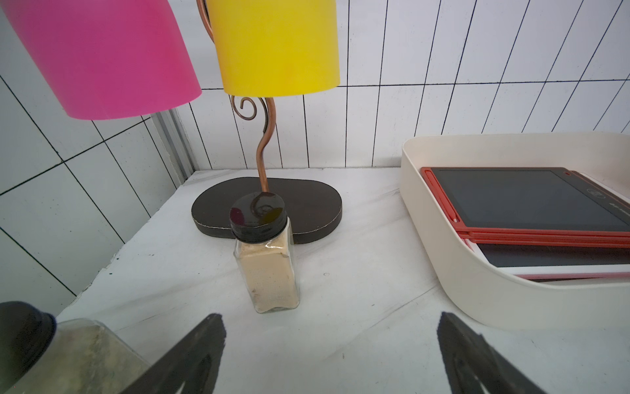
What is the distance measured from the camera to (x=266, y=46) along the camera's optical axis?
11.7 cm

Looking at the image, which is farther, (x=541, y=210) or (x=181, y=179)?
(x=181, y=179)

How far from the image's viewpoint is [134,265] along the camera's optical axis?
10.12 inches

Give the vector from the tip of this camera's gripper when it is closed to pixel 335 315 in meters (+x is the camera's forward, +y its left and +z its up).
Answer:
(0.114, -0.012, -0.054)

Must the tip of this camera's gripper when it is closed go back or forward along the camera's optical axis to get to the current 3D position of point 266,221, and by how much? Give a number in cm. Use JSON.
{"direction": "forward", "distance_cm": 6.0}

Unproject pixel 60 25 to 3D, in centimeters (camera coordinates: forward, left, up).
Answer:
(10.3, 12.3, 7.5)

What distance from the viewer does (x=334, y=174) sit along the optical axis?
0.408 metres

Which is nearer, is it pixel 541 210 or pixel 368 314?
pixel 368 314

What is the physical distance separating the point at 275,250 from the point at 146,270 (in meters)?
0.193

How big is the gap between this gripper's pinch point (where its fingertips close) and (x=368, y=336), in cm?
12.4

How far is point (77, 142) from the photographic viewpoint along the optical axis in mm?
285

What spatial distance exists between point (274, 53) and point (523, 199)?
33.9 cm

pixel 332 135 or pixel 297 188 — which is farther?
pixel 332 135

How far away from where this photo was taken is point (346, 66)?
1.211 ft

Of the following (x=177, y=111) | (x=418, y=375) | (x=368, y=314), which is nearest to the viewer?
(x=418, y=375)

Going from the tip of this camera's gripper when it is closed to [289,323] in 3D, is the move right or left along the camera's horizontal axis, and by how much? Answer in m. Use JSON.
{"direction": "left", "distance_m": 0.031}

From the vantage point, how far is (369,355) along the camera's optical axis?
18.3cm

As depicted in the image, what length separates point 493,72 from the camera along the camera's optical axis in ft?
1.216

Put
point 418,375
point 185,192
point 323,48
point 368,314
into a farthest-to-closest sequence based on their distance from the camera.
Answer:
point 185,192 → point 368,314 → point 418,375 → point 323,48

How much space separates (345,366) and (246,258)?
0.374ft

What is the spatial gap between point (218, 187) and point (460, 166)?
0.377 metres

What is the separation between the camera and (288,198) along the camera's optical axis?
12.59 inches

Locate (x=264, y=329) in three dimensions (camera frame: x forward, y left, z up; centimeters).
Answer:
(20.0, 5.3, -11.3)

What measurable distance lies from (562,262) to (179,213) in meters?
0.474

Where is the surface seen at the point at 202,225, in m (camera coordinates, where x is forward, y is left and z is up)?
(0.277, 0.151, -0.033)

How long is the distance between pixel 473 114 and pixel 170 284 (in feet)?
1.728

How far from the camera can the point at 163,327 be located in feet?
0.659
